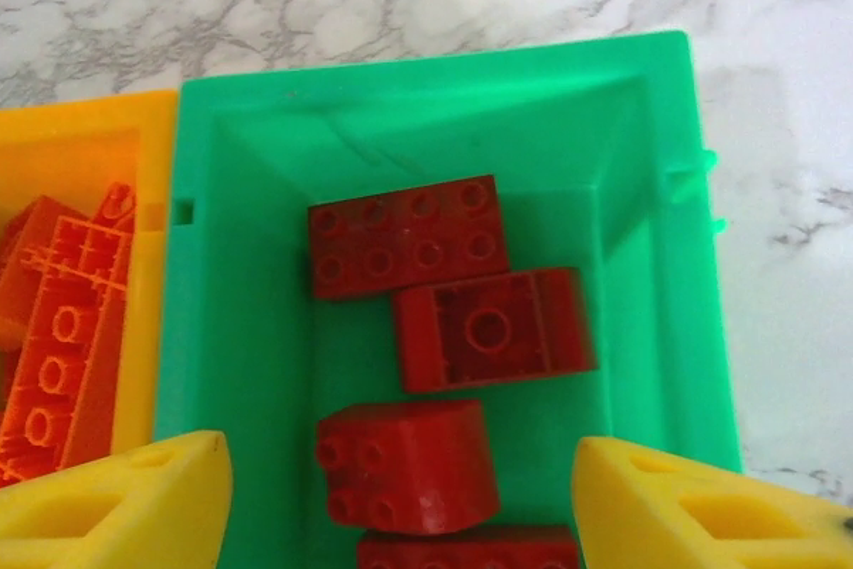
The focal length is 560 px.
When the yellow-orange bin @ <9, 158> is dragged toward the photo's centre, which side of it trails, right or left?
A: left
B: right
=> A
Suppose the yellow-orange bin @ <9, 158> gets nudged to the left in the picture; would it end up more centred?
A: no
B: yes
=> A
